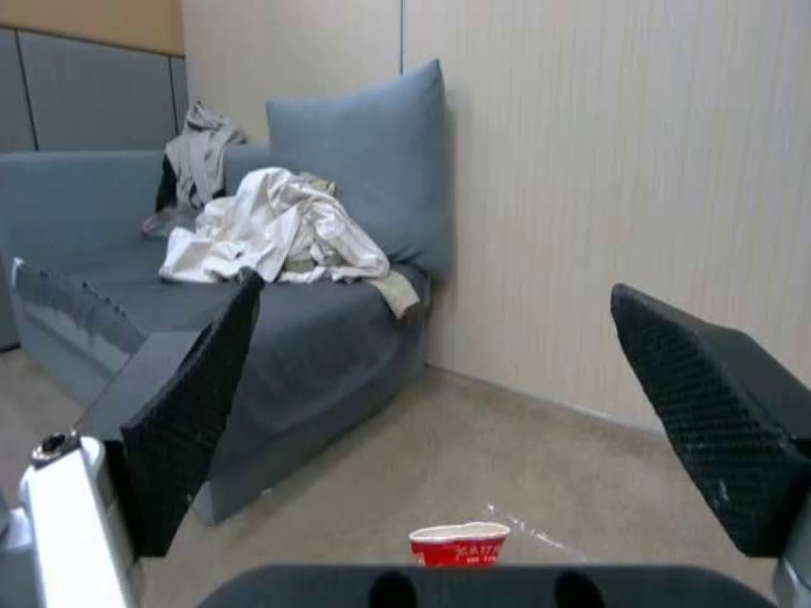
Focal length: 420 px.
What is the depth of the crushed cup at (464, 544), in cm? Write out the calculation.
Physical size ≈ 14.3 cm
Edges: (410, 544), (503, 544)
Size in the image = 503 - 410 = 93 px
Distance from the camera = focal length × physical size / size in the image = 420 × 14.3 / 93 = 64.6 cm
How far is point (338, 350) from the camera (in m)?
0.91
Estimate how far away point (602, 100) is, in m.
0.94
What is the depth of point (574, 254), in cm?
102.8
